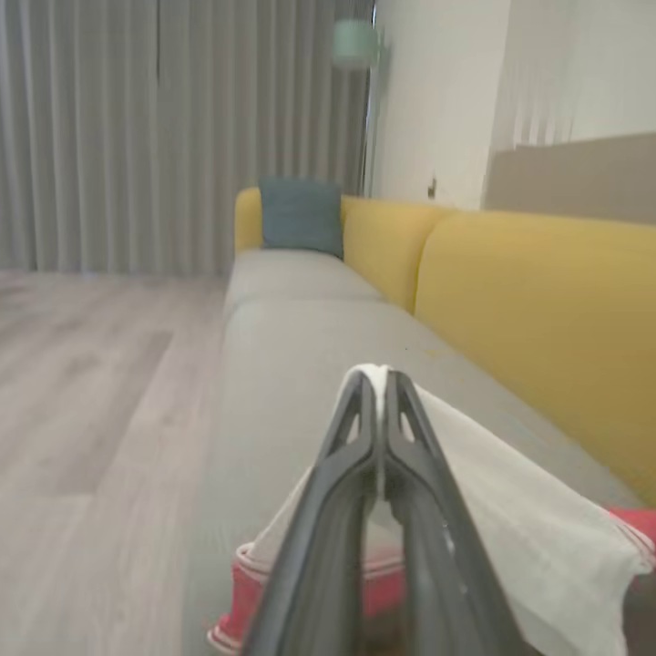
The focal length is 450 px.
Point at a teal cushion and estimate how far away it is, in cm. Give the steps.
Position in the image: (301, 201)
Edges: (262, 218), (339, 218)
Apparent span = 339 - 262 = 77 px
Actual span: about 42.7 cm
Depth = focal length * actual span / apparent span = 450 * 42.7 / 77 = 249.5 cm
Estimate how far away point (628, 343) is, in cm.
66.5
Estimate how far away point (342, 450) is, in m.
0.080
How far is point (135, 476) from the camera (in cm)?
106.4
